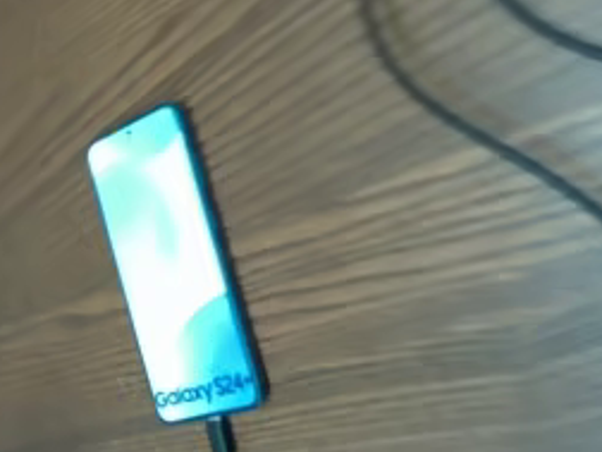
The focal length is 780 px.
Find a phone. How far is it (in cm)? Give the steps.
Location: (142, 156)
Edge pixels: (132, 121), (215, 415)
Span in pixels = sqrt((215 - 132)**2 + (415 - 121)**2) = 305 px
True span ~ 15.9 cm
Depth = focal length * true span / span in pixels = 780 * 15.9 / 305 = 40.7 cm
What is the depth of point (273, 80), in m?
0.37
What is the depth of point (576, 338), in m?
0.30
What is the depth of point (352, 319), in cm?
35.8
